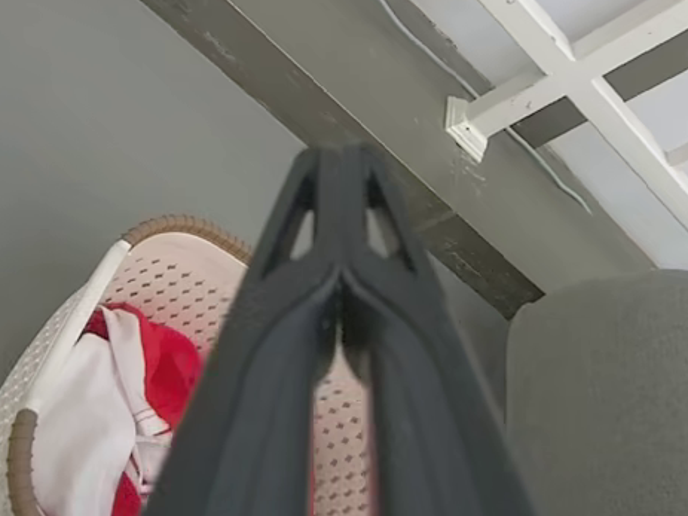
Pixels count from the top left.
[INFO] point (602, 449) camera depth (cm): 64.9
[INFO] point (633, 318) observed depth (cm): 70.9
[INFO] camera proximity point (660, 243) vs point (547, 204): point (547, 204)
